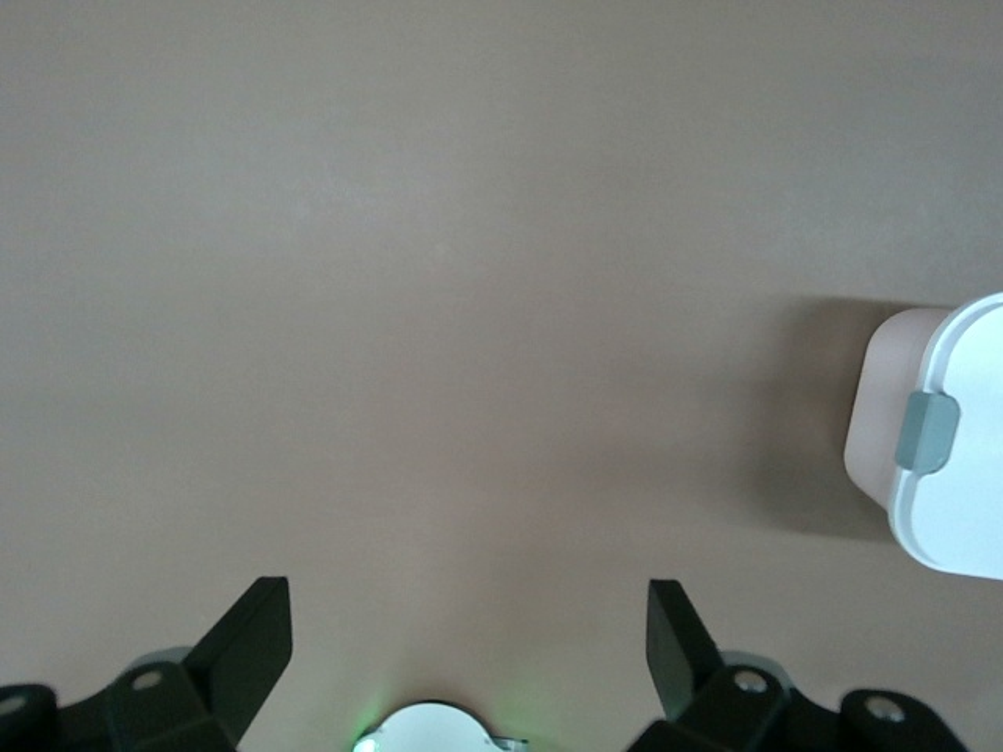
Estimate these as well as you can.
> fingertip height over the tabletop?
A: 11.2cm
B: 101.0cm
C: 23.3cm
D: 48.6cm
D
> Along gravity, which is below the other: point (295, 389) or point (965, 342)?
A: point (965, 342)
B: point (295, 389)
B
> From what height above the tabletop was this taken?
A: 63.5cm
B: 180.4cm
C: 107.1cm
A
